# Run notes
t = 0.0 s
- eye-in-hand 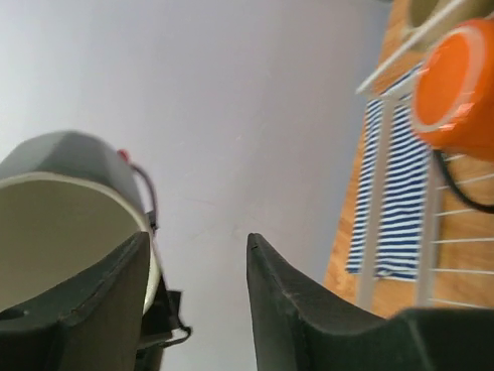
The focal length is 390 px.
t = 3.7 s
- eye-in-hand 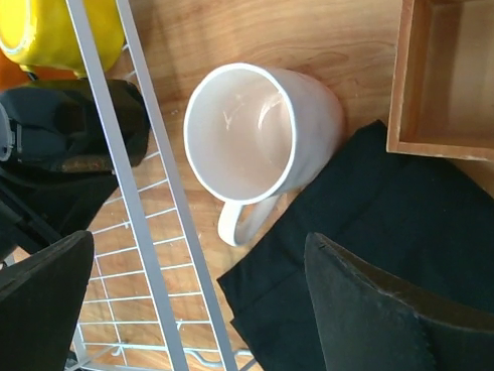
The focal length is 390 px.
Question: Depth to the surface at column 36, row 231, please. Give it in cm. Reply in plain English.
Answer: Estimated at 30.6cm.

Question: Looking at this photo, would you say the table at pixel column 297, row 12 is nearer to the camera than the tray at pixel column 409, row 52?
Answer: No.

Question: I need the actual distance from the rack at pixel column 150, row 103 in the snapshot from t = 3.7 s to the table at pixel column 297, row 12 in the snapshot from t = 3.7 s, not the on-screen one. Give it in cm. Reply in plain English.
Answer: The distance is about 14.2cm.

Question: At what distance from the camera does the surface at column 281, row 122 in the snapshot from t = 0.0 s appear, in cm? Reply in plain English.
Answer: It's 76.0cm away.

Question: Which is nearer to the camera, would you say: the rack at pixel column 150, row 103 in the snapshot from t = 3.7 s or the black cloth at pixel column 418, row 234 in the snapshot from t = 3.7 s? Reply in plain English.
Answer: The black cloth is closer to the camera.

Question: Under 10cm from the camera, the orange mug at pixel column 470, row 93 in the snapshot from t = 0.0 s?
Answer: No.

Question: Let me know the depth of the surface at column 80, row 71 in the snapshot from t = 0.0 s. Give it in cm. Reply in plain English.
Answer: Close to 70.9cm.

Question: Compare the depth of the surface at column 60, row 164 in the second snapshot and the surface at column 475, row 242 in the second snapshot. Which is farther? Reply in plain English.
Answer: the surface at column 60, row 164 in the second snapshot

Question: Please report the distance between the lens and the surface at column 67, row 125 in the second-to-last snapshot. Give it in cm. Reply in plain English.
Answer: Somewhere near 71.6cm.

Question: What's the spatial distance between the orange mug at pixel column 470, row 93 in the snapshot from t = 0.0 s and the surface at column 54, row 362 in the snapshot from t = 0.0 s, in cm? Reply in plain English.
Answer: It's about 25.5cm.

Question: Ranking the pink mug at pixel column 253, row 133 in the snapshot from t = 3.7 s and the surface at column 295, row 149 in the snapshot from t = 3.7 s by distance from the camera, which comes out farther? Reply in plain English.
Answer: The pink mug at pixel column 253, row 133 in the snapshot from t = 3.7 s.

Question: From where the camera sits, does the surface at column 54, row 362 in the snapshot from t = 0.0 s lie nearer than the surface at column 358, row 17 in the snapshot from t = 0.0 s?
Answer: Yes.

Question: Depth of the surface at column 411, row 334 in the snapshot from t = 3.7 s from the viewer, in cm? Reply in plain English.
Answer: I'd estimate 7.3cm.

